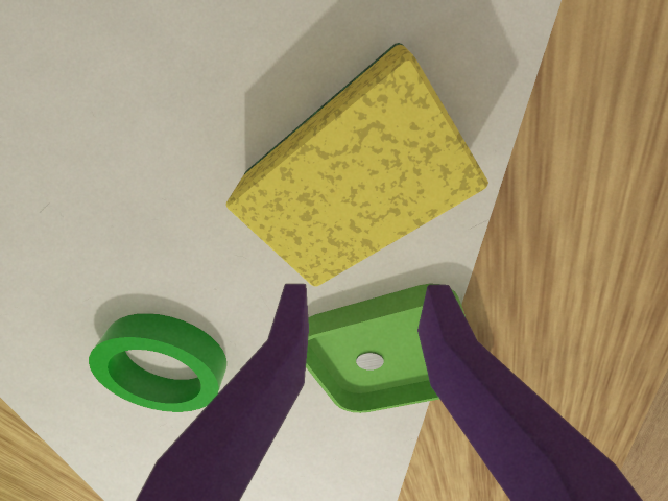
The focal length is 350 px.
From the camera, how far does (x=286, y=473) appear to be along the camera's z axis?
0.445 m

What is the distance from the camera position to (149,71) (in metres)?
0.171

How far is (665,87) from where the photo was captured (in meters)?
0.164

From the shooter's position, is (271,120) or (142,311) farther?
(142,311)

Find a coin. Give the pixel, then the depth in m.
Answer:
[370,360], 0.290 m

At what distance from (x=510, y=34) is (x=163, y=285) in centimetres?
26.1

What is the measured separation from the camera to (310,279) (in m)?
0.194

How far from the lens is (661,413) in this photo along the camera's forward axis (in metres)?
1.970

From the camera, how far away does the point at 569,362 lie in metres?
0.287

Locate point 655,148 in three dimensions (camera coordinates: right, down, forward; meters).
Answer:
(0.169, -0.053, 0.181)

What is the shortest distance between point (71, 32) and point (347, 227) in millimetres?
159

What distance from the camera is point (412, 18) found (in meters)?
0.153

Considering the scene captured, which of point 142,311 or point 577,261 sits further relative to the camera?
point 142,311

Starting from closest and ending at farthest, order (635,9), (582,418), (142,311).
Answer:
(635,9), (142,311), (582,418)

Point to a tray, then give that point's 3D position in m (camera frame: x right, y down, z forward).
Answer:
(378,337), at (0.035, 0.070, 0.275)

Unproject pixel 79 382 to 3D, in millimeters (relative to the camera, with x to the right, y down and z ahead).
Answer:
(-252, 131, 342)

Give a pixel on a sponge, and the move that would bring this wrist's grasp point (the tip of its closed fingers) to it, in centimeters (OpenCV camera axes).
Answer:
(359, 171), offset (0.1, -5.5, 4.1)

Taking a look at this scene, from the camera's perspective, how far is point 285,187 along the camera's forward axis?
0.161 m

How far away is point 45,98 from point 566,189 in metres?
0.288

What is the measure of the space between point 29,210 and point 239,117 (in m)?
0.159
